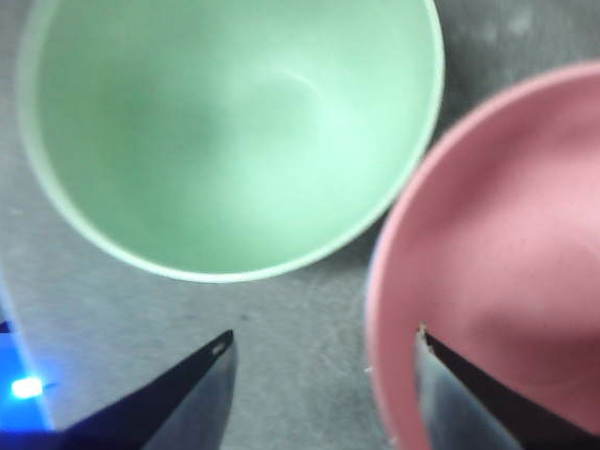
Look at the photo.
What is the Euclidean distance from the gripper fingertips to the green bowl at (228, 131) (cm)? around 13.7 centimetres
